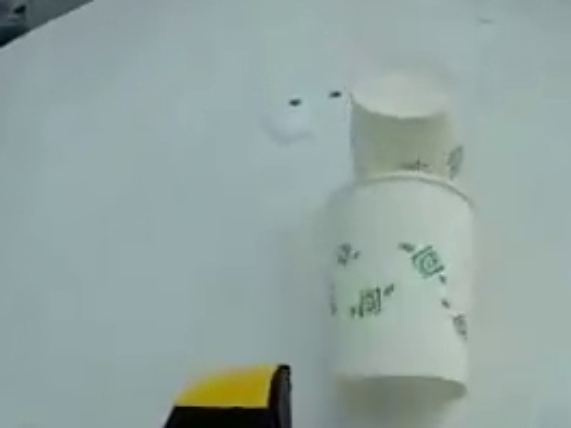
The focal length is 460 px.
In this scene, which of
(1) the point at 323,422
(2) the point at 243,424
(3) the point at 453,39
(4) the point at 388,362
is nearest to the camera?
(2) the point at 243,424

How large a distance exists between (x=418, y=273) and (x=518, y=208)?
12.2 cm

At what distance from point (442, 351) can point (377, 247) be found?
48 millimetres

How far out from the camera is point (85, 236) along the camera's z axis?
12.28 inches

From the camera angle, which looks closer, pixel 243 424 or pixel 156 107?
pixel 243 424

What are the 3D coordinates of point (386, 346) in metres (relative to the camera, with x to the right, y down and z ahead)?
(0.033, 0.048, 0.156)

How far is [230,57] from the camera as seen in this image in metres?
0.452

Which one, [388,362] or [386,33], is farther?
[386,33]

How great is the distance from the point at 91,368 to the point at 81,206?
0.459 ft

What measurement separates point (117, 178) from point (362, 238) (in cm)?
23.9

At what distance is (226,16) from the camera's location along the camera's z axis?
0.539 meters

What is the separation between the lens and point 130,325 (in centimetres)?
25.4

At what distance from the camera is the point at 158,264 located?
0.919 ft

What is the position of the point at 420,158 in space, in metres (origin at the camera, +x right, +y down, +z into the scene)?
(0.063, -0.026, 0.206)

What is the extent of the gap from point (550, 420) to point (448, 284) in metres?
0.083

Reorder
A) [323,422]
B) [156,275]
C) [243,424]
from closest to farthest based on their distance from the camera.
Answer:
[243,424] → [323,422] → [156,275]

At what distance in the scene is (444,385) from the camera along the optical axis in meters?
0.191

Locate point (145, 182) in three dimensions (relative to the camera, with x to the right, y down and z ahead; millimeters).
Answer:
(-108, -20, 338)

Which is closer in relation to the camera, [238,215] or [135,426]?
[135,426]

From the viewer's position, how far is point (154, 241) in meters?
0.295

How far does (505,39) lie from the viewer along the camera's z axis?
0.384 m

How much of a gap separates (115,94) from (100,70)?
84 mm

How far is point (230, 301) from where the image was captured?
252mm
